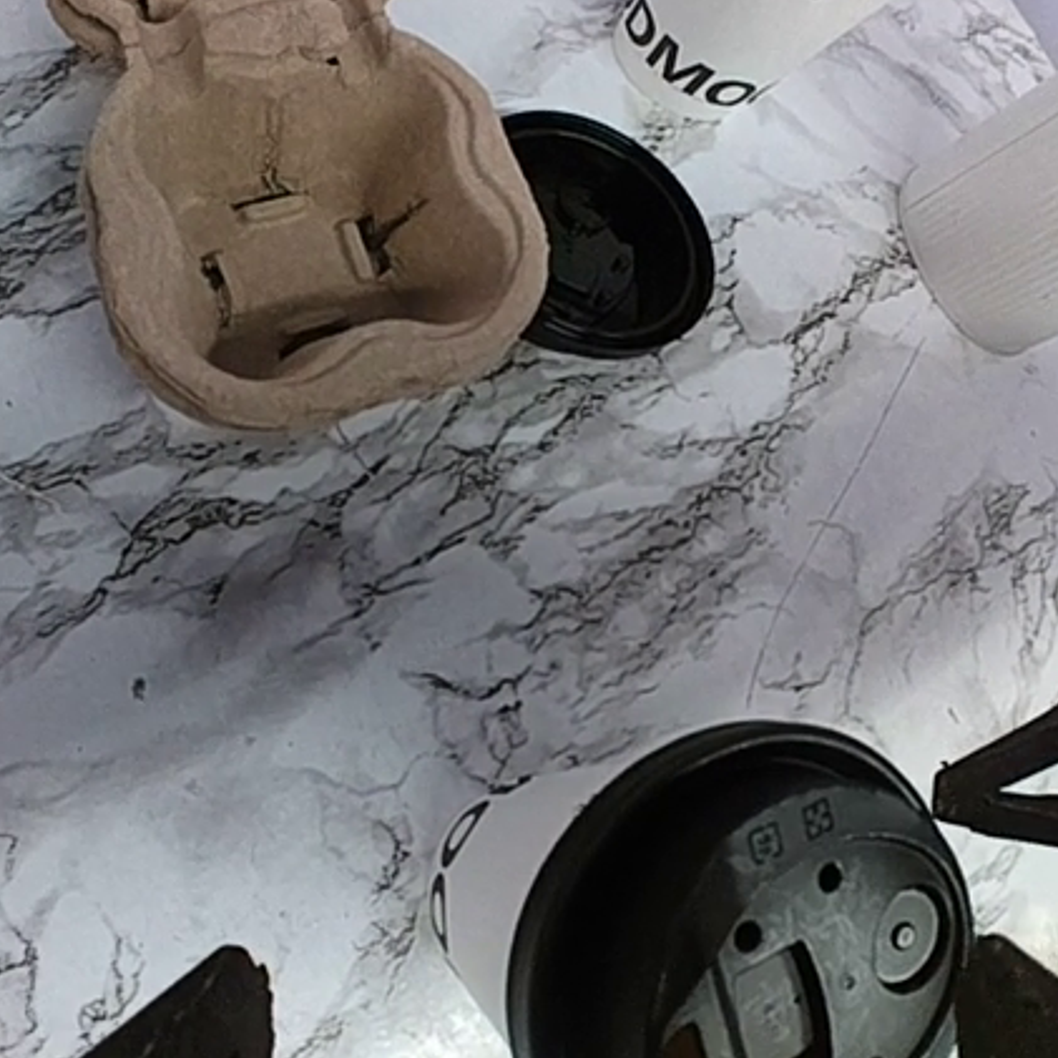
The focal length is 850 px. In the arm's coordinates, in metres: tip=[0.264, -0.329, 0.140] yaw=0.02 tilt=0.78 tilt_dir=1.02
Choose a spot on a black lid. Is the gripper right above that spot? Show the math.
Black lid: at (629, 245)
Spot straight below the gripper: (534, 956)
Error right in the picture ≈ 0.077 m
Error up in the picture ≈ 0.193 m
Picture right, in the arm's axes = (cos(yaw), sin(yaw)) = (cos(0.02), sin(0.02)) = (1.000, 0.020)
Picture up, in the arm's axes = (-sin(yaw), cos(yaw)) = (-0.020, 1.000)
Move = error right · picture right + error up · picture up = 0.077 · (1.000, 0.020) + 0.193 · (-0.020, 1.000) = (0.073, 0.195) m
Goal = tip + move = (0.264, -0.329) + (0.073, 0.195) = (0.337, -0.134) m
Distance to move = √(0.073² + 0.195²) = 0.208 m
Lined up (within 0.02 m)? 0.208 ≥ 0.02, so no
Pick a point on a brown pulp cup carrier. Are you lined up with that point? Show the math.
Brown pulp cup carrier: at (322, 250)
Spot straight below the gripper: (534, 956)
Error right in the picture ≈ -0.026 m
Error up in the picture ≈ 0.160 m
Picture right, in the arm's axes = (cos(yaw), sin(yaw)) = (cos(0.02), sin(0.02)) = (1.000, 0.020)
Picture up, in the arm's axes = (-sin(yaw), cos(yaw)) = (-0.020, 1.000)
Move = error right · picture right + error up · picture up = -0.026 · (1.000, 0.020) + 0.160 · (-0.020, 1.000) = (-0.029, 0.159) m
Goal = tip + move = (0.264, -0.329) + (-0.029, 0.159) = (0.235, -0.170) m
Distance to move = √((-0.029)² + 0.159²) = 0.162 m
Lined up (within 0.02 m)? 0.162 ≥ 0.02, so no
